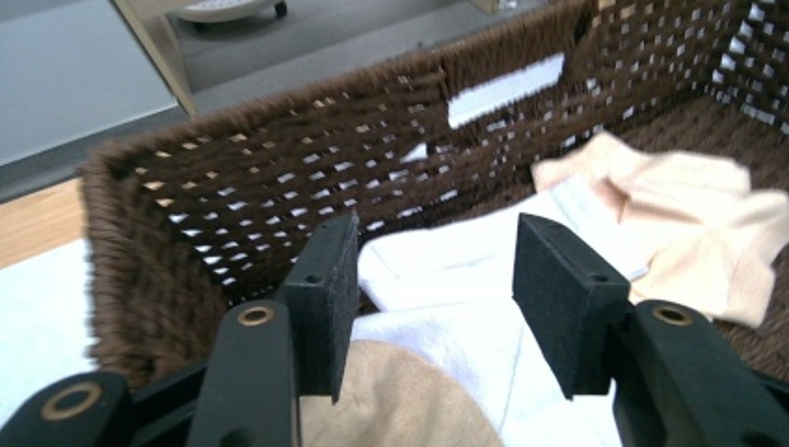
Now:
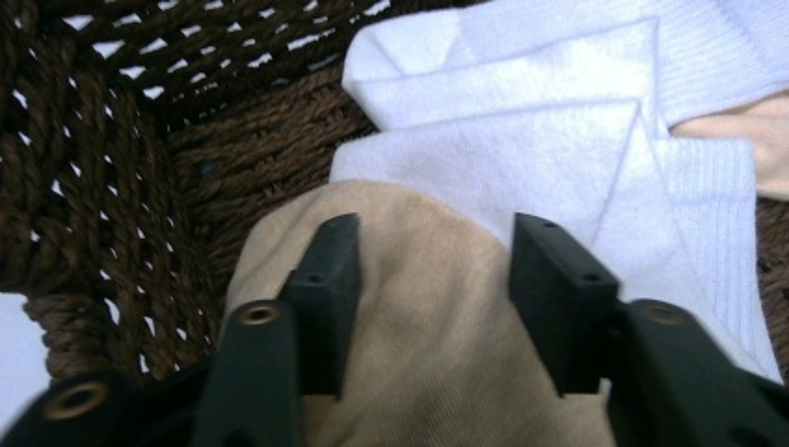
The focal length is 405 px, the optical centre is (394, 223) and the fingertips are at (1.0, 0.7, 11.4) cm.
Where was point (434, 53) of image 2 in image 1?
[413, 260]
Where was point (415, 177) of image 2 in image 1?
[403, 341]
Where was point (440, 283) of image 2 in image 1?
[421, 411]
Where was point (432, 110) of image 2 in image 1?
[413, 299]
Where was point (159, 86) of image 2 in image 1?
[225, 267]
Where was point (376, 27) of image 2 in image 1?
[376, 241]
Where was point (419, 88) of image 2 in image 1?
[405, 285]
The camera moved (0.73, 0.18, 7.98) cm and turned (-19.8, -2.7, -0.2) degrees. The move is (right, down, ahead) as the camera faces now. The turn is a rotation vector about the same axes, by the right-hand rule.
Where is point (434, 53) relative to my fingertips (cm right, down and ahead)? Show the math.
In image 1: (413, 260)
Lens distortion: small
Without the rotation = (413, 260) rotated by (19.8, 2.7, 0.2) degrees = (433, 118)
Disparity in y = 118 − 53 = 65 px
Pixels from centre = 118 − 223 = -105 px
Depth = (focal length × move down − pixels from centre × move ahead) ÷ disparity = (405 × 0.18 − (-105) × 7.98) ÷ 65 = (72.9 − (-837.9)) ÷ 65 = 910.8 ÷ 65 = 14.0 cm
Right of the camera = (x − centre x) × depth ÷ focal length = (434 − 394) × 14.0 ÷ 405 = 1.4 cm
Down from the camera = (y − centre y) × depth ÷ focal length = (53 − 223) × 14.0 ÷ 405 = -5.9 cm
From the fingertips = (right, down, depth) − fingertips = (1.4, -5.9, 14.0) − (1.0, 0.7, 11.4) = (0.4, -6.6, 2.6) cm
Would the fingertips close on that exact spot? no
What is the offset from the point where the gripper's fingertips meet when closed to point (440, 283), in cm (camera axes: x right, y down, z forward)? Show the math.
In image 1: (421, 411)
Lens distortion: small, but the shift is too small to rely on once the turn is undone
Depth ≈ 10.9 cm
Right of the camera = (x − centre x) × depth ÷ focal length = (440 − 394) × 10.9 ÷ 405 = 1.2 cm
Down from the camera = (y − centre y) × depth ÷ focal length = (283 − 223) × 10.9 ÷ 405 = 1.6 cm
From the fingertips = (right, down, depth) − fingertips = (1.2, 1.6, 10.9) − (1.0, 0.7, 11.4) = (0.2, 0.9, -0.5) cm
Would the fingertips close on that exact spot? yes
